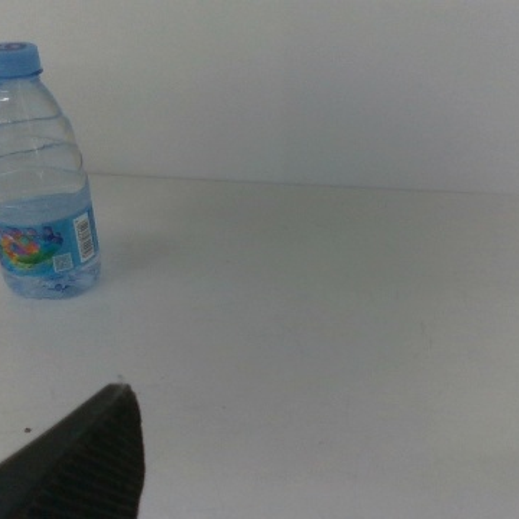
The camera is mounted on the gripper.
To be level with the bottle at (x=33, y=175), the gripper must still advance 29 centimetres.
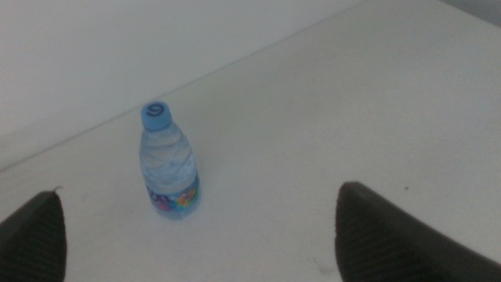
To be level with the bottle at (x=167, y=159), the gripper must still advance 32 centimetres.
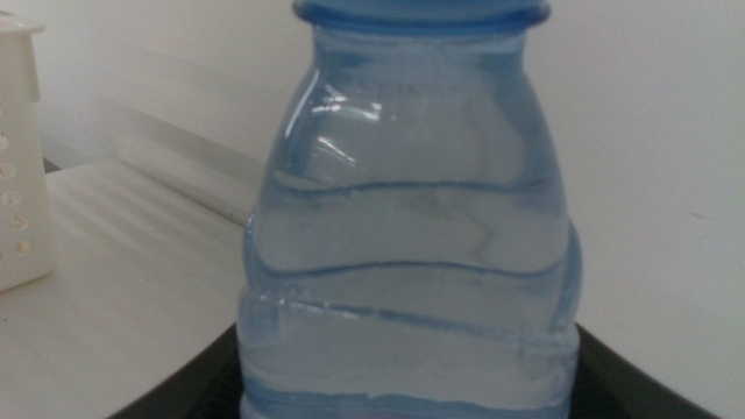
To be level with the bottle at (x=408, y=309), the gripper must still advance 14 centimetres.
